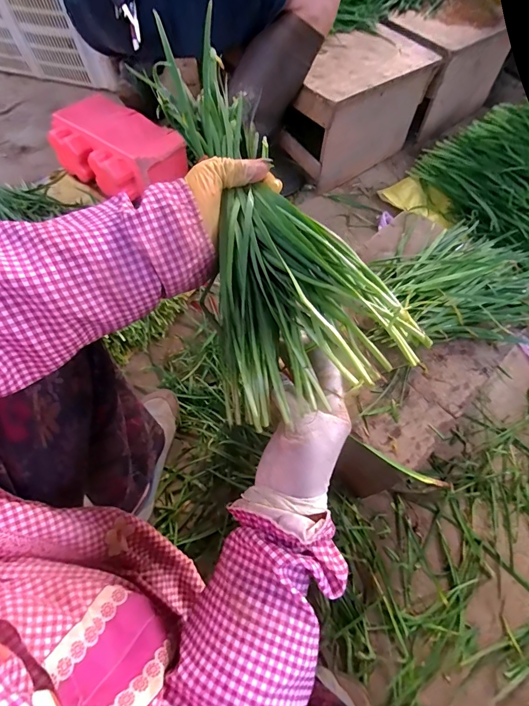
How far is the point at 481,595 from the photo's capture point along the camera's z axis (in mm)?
615

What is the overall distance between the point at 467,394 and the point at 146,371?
0.578 m

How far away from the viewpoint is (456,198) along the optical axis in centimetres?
98.5

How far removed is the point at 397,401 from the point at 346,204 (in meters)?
0.668

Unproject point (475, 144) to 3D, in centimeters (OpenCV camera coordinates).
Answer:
(57.3, -56.8, 101.9)

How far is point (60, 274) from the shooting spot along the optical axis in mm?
264

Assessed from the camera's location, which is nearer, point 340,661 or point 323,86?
point 340,661

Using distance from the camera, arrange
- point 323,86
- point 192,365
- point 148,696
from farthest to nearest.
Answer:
point 323,86
point 192,365
point 148,696

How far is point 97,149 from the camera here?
2.942 ft

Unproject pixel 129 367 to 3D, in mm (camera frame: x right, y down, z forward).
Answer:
(-276, 28, 766)

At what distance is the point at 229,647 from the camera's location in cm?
25.2

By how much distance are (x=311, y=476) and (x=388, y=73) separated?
98.1 cm

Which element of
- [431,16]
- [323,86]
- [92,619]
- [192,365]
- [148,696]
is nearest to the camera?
[148,696]

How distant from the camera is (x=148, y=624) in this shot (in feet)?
0.925

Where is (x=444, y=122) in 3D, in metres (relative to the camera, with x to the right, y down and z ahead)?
(0.568, -0.728, 1.181)

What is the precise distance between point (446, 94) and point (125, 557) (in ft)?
4.354

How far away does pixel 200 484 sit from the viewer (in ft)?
2.187

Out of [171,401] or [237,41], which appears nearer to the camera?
[171,401]

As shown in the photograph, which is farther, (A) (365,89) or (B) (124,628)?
(A) (365,89)

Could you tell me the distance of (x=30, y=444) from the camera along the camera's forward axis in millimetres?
326

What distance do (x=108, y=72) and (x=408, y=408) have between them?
4.321ft

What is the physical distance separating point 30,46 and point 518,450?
1.719 metres

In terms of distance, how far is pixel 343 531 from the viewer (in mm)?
634
